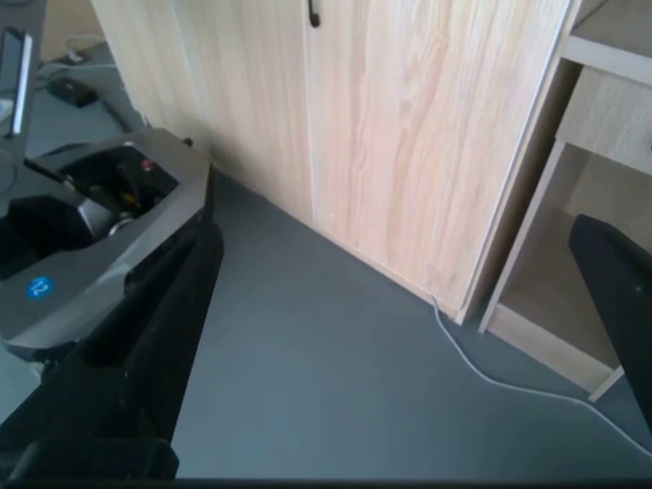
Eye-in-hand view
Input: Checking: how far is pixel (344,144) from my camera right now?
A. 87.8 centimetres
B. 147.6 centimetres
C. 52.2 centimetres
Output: A
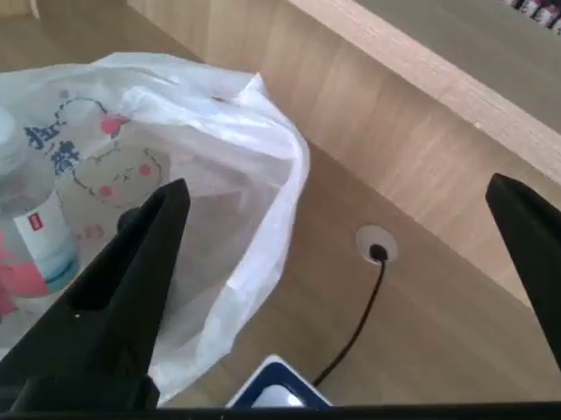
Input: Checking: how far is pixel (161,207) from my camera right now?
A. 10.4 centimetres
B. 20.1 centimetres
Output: A
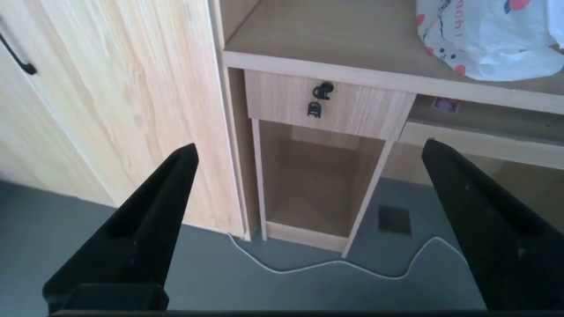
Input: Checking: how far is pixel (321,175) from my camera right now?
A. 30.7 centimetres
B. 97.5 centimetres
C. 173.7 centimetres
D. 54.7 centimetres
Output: B
